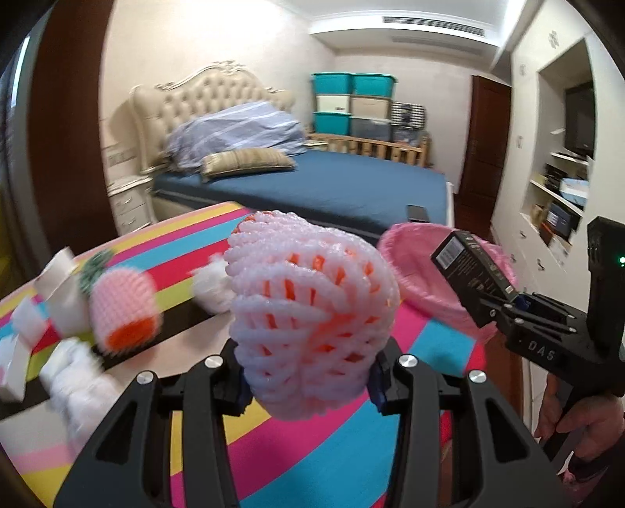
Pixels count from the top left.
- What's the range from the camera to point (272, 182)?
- Roughly 47.3 in.
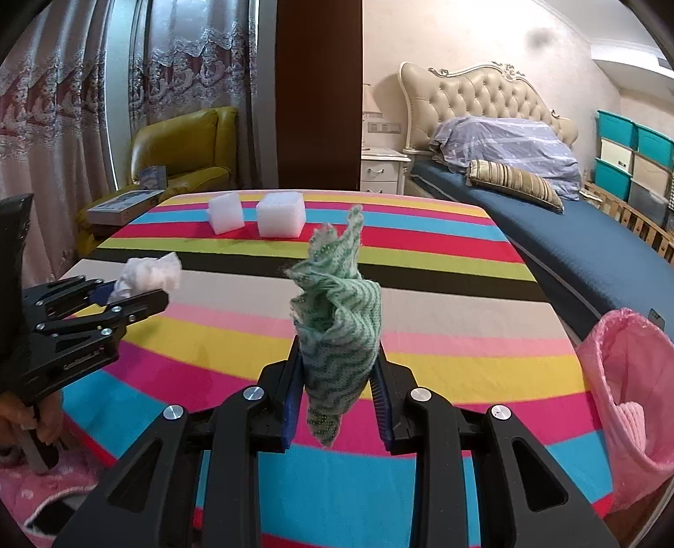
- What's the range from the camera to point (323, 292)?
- Roughly 3.6 in.
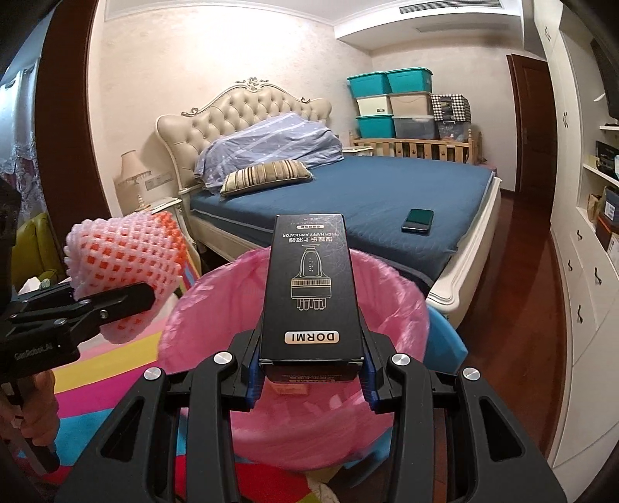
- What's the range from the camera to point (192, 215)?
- Roughly 73.2 in.
